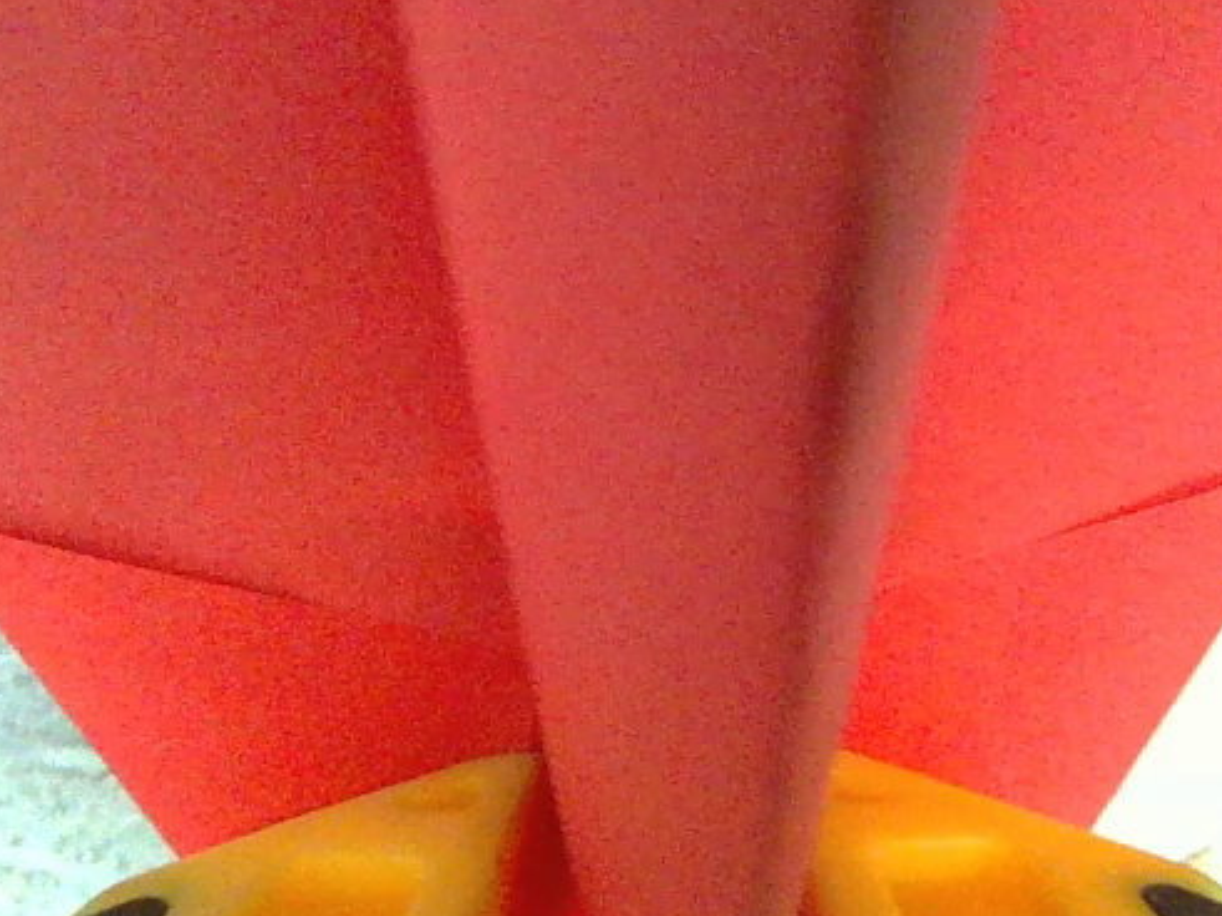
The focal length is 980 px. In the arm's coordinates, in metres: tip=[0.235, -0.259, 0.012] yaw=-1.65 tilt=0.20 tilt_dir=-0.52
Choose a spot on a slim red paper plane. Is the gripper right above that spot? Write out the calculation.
Slim red paper plane: at (439, 215)
Spot straight below the gripper: (645, 794)
Offset right in the picture ≈ -0.016 m
Offset up in the picture ≈ 0.054 m
Picture right, in the arm's axes = (cos(yaw), sin(yaw)) = (cos(-1.65), sin(-1.65)) = (-0.079, -0.997)
Picture up, in the arm's axes = (-sin(yaw), cos(yaw)) = (0.997, -0.079)
Move = offset right × picture right + offset up × picture up = -0.016 × (-0.079, -0.997) + 0.054 × (0.997, -0.079) = (0.055, 0.012) m
Goal = tip + move = (0.235, -0.259) + (0.055, 0.012) = (0.290, -0.247) m
Length of the move = √(0.055² + 0.012²) = 0.056 m
Lined up (within 0.02 m)? 0.056 ≥ 0.02, so no
